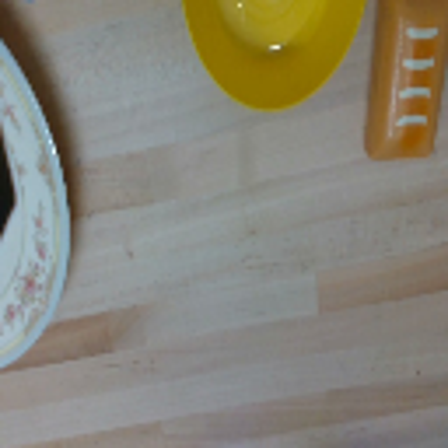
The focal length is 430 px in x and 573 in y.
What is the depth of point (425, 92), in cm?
31.3
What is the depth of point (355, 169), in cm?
35.5
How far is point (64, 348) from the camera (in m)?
0.41
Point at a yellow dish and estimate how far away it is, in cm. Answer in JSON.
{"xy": [267, 54], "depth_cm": 31.8}
